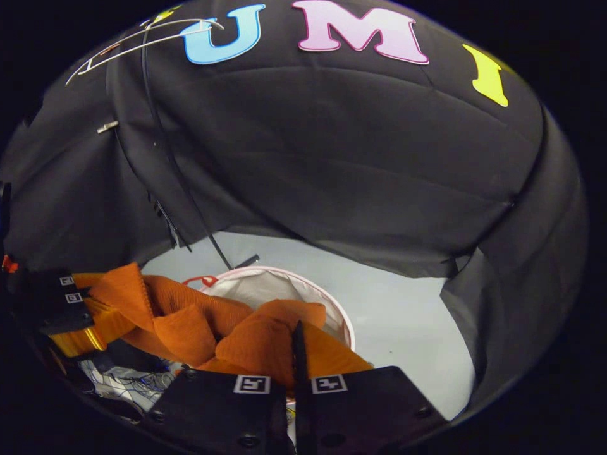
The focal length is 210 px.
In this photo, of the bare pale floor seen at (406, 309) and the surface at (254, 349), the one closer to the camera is the surface at (254, 349).
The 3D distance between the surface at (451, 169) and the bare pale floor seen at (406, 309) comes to 82.9 cm.
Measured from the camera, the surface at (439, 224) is 70.5 cm away.
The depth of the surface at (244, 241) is 113.5 cm.
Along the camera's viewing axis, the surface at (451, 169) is 49.4 cm out.
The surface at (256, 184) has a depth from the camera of 76.4 cm.
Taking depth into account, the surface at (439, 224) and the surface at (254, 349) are 86.1 cm apart.
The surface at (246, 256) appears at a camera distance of 108.6 cm.
